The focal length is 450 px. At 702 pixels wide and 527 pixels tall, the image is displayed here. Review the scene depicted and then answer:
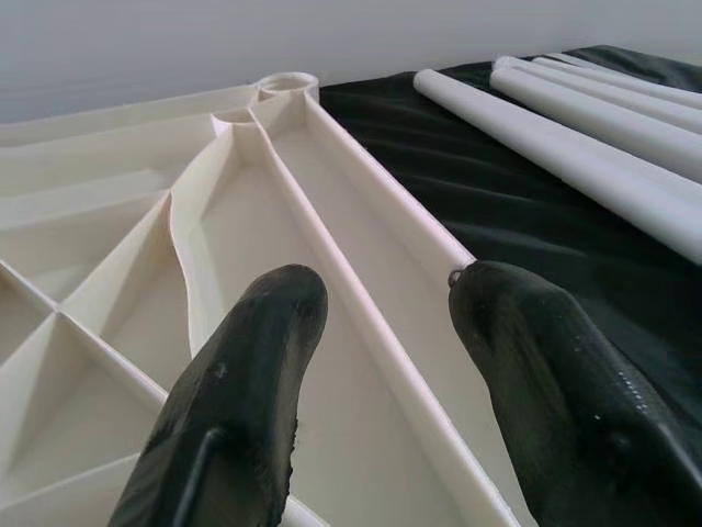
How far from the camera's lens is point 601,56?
596 mm

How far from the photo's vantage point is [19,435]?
169 millimetres

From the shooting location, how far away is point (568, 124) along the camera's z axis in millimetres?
409

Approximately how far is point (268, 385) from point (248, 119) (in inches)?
14.26

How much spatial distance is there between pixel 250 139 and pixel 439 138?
0.17 metres

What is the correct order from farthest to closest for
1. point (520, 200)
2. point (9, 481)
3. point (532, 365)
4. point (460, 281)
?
point (520, 200) > point (9, 481) > point (460, 281) > point (532, 365)

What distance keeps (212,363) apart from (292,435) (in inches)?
0.71

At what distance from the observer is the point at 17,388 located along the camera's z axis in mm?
177

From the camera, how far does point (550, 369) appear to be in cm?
6.1

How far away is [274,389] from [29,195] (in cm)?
35.9

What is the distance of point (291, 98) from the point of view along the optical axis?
407 mm

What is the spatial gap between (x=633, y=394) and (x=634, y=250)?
25.6cm

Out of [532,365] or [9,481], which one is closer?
[532,365]

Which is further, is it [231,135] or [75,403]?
[231,135]

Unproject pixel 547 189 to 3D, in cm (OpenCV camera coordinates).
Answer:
(14.2, -5.6, 32.9)

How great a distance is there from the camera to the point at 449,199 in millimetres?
319

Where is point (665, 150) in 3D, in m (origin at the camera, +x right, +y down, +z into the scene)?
(0.230, -0.085, 0.329)

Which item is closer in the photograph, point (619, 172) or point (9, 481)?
point (9, 481)

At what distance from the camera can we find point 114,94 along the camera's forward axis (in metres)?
0.46

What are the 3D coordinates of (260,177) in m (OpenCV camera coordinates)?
(-0.072, -0.065, 0.334)

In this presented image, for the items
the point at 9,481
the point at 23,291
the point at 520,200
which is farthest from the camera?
the point at 520,200

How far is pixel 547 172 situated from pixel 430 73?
23.7cm

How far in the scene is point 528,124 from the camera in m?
0.37
